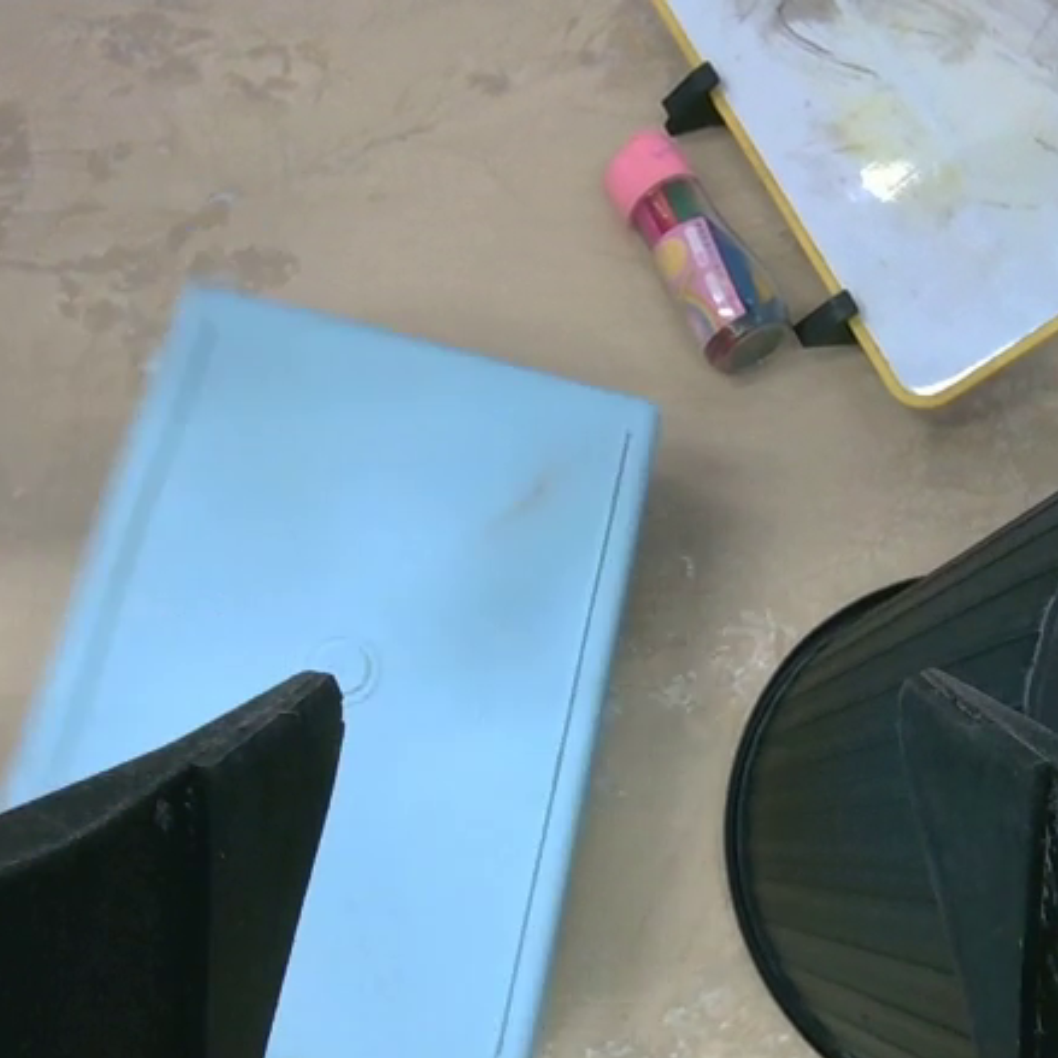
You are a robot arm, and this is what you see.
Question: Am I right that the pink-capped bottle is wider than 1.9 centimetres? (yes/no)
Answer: yes

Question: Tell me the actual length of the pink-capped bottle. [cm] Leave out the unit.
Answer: 12.9

